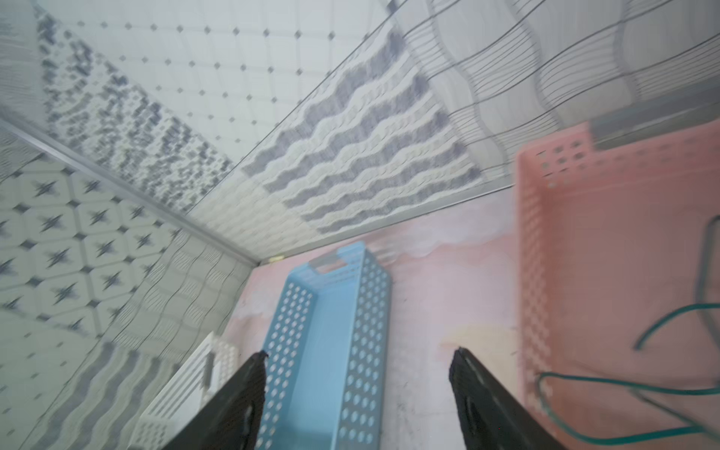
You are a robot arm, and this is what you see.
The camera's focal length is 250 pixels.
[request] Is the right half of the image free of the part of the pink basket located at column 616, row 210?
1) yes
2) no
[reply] 2) no
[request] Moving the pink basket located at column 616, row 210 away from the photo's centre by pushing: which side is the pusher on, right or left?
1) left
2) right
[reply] 1) left
